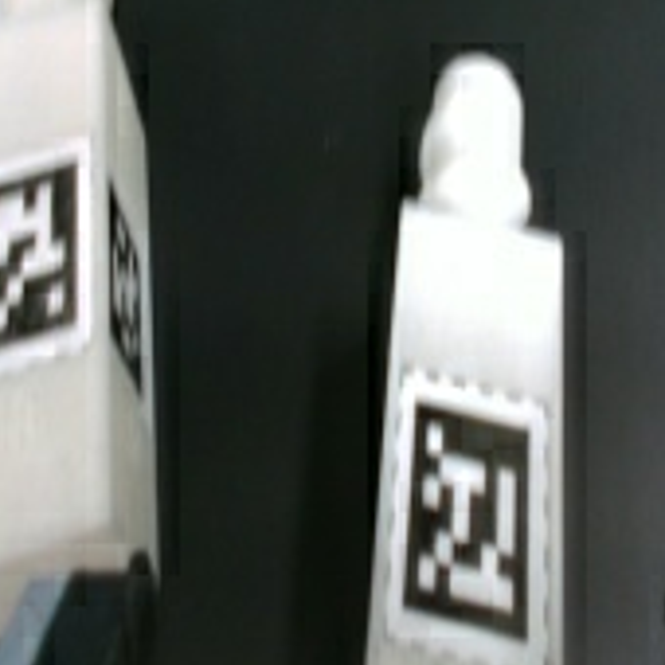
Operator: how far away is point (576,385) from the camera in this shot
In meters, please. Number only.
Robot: 0.136
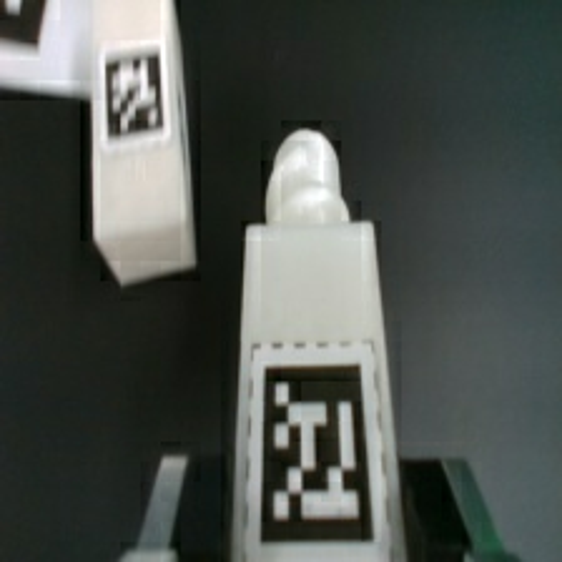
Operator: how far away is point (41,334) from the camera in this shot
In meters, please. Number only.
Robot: 0.148
